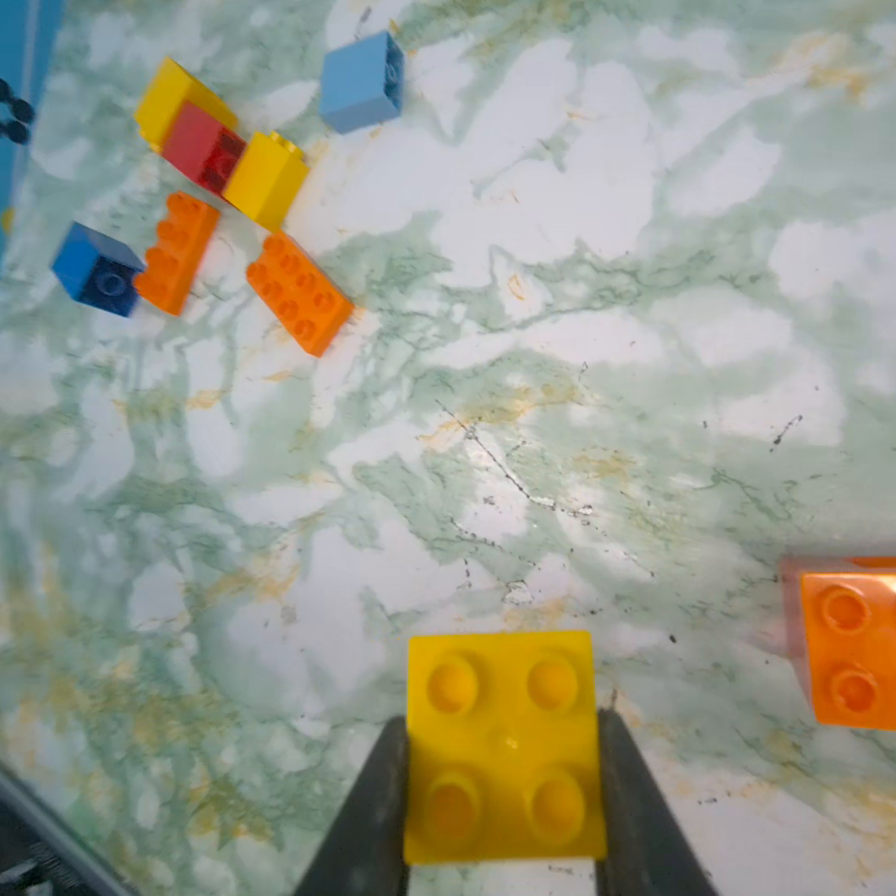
Compared with the yellow brick @ 505,783, which side edge of the frame is the small blue four-stud plastic brick @ 364,69 farther from, left or right? Format: JSON
Answer:
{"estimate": "right"}
To touch the small blue four-stud plastic brick @ 364,69, would the camera have to travel farther than the yellow brick @ 505,783 is from it? Format: JSON
Answer:
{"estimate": "yes"}
If the small blue four-stud plastic brick @ 364,69 is struck on the side facing away from the yellow brick @ 505,783, which way does it get knocked from the camera's view, left or right? Format: JSON
Answer:
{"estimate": "right"}
